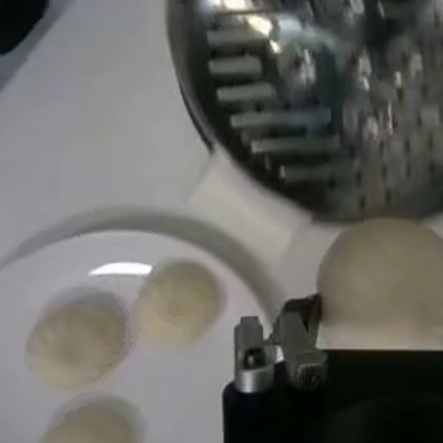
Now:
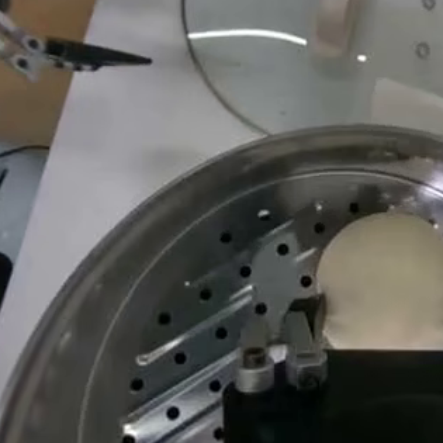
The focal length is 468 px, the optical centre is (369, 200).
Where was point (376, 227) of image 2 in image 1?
moved
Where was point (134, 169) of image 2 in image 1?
out of view
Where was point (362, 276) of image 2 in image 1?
moved
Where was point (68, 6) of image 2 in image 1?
out of view
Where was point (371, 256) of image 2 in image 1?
moved
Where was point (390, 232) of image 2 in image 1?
moved
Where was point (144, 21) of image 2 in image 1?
out of view
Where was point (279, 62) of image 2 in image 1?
out of view
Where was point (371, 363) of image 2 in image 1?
on the gripper
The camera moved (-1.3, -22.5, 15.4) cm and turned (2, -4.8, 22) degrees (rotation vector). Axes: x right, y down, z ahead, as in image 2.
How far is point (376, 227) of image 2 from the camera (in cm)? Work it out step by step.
Match in image 1: it moved, so can't triangulate
Depth by eye ~ 23.4 cm
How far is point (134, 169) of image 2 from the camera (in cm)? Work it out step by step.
Match in image 1: out of view, so can't triangulate
Depth by eye ~ 39.5 cm
